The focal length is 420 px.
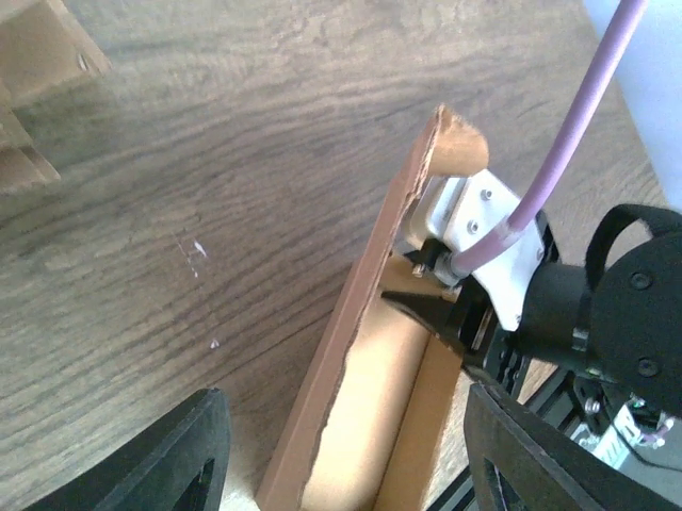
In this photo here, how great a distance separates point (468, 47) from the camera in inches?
17.32

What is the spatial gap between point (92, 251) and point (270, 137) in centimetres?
14.5

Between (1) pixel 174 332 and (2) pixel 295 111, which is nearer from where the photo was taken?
(1) pixel 174 332

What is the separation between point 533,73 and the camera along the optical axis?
0.49 metres

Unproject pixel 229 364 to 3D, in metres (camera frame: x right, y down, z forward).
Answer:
(-0.077, 0.070, 0.276)

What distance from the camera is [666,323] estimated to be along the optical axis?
0.12m

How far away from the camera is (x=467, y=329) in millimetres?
229

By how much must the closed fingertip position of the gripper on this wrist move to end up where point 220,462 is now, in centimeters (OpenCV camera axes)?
(-2.7, 0.9, -0.7)

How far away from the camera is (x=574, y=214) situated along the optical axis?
1.582ft

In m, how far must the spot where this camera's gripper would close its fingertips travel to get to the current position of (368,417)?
0.24

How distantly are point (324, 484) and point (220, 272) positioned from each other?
0.17 metres

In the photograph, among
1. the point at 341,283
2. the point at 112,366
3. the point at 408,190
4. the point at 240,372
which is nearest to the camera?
the point at 408,190

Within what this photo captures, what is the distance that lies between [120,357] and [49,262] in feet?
0.22

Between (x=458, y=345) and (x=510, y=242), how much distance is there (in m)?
0.09

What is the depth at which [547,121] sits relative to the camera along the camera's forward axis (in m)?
0.48

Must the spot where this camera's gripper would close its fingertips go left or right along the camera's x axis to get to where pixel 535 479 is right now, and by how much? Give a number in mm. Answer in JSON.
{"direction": "right", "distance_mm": 28}

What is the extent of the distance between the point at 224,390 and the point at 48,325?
0.11 metres

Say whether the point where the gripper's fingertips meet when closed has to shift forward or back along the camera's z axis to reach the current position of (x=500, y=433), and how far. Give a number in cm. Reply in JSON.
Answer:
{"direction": "back", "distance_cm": 2.1}

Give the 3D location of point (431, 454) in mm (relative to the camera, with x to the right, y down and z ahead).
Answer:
(57, 130, 277)

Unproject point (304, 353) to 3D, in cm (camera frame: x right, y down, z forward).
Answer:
(-3.0, 6.8, 30.2)

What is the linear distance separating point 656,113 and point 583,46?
160 mm

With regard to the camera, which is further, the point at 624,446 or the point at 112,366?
the point at 624,446

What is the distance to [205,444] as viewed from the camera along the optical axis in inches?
3.11

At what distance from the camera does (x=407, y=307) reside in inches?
10.53

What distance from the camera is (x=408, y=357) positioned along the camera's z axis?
33.1 centimetres

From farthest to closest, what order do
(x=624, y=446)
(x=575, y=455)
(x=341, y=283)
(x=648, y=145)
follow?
(x=648, y=145) → (x=624, y=446) → (x=341, y=283) → (x=575, y=455)

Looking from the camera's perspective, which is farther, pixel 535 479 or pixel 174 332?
pixel 174 332
